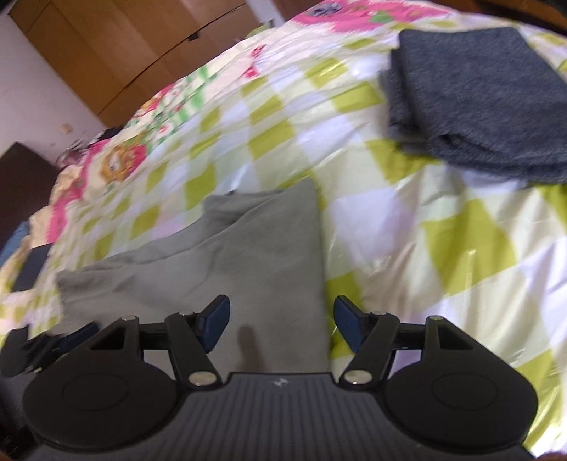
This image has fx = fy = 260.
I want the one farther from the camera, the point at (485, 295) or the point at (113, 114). The point at (113, 114) is further away.
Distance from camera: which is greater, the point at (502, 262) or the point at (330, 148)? The point at (330, 148) lies farther out.
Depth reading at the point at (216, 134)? Looks like 40.3 centimeters.
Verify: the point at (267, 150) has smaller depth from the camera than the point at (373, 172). no
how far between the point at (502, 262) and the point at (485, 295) About 2.3 centimeters.
